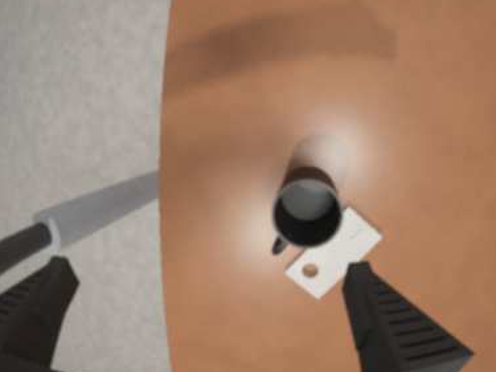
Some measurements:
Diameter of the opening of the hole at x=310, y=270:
1.0 inches
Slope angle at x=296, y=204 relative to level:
0 deg
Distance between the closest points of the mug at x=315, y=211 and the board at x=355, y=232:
0.5 inches
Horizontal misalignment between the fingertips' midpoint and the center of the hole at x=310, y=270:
6.2 inches
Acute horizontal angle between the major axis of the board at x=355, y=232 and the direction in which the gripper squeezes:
50 deg
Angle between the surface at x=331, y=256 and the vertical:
90 deg
